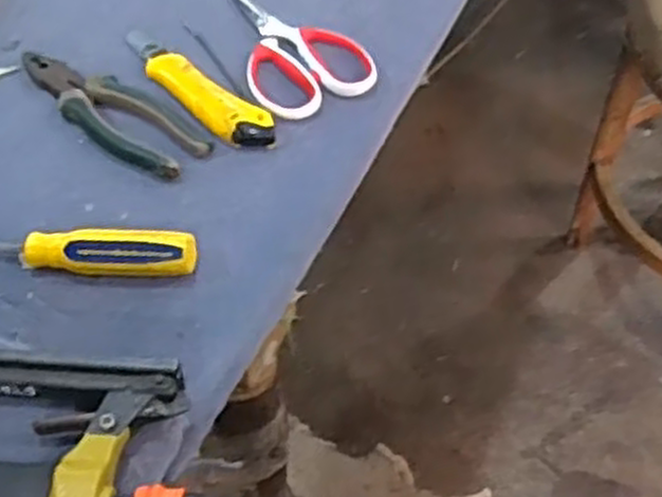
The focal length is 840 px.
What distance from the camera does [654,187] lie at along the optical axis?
59.81 inches

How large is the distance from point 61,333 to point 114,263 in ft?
0.18

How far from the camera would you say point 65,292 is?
0.56 metres

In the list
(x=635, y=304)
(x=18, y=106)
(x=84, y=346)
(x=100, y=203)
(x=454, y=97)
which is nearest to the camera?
(x=84, y=346)

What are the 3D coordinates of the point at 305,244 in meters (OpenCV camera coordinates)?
(-0.018, -0.003, 0.581)

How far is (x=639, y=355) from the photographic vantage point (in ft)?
4.47

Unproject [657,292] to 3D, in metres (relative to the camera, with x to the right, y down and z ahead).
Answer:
(0.537, 0.070, 1.402)

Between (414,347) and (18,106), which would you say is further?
(414,347)

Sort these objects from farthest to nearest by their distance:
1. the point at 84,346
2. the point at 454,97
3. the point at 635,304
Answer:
the point at 454,97, the point at 635,304, the point at 84,346

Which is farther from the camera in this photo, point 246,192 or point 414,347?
point 414,347

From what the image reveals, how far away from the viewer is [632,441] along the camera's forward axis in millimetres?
1272

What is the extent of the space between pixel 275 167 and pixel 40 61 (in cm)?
23.2

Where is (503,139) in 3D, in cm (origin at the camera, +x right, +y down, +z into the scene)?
(34.4, -21.9, 166.2)

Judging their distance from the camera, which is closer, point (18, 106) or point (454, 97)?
point (18, 106)

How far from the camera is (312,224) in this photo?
1.936 feet

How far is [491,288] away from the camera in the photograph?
57.84 inches

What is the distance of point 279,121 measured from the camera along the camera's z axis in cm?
64.0

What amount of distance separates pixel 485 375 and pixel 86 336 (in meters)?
0.94

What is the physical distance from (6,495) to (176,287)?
0.17 metres

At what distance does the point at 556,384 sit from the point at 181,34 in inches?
35.19

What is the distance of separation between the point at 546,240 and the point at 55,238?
1.11m

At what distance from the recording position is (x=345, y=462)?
1.25 m

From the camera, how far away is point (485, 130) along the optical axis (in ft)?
5.46
